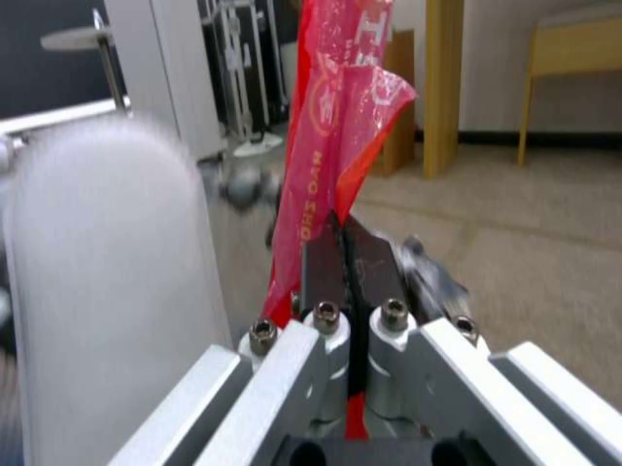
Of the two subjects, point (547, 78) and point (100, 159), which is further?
point (547, 78)

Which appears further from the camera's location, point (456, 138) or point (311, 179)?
point (456, 138)

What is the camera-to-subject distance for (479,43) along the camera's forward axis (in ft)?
4.946

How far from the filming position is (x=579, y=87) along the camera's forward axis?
129.1 cm

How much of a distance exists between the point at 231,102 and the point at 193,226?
238.6 cm

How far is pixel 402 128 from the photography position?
4.848ft

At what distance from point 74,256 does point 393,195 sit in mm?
1174

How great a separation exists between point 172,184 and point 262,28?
2.616 m

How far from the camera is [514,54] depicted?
1.430m

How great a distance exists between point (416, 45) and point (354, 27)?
5.528ft

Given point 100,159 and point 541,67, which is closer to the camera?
point 100,159

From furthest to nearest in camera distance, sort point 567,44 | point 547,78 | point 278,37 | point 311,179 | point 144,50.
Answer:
point 278,37, point 144,50, point 547,78, point 567,44, point 311,179

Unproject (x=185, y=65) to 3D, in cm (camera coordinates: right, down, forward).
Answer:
(-74.0, -74.0, 184.4)

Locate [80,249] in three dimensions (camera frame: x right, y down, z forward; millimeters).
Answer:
(-101, 6, 138)

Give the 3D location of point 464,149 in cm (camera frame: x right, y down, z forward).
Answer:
(74.8, -30.8, 154.4)

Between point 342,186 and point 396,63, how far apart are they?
1.412 metres

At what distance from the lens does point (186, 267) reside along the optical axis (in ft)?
0.515

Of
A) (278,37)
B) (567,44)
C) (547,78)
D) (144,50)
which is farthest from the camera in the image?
(278,37)

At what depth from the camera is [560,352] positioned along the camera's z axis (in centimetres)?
55.7

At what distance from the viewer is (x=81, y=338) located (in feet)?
0.457

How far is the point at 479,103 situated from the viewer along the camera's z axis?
5.110 ft

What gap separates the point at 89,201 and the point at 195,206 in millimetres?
45

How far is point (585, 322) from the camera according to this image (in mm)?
600
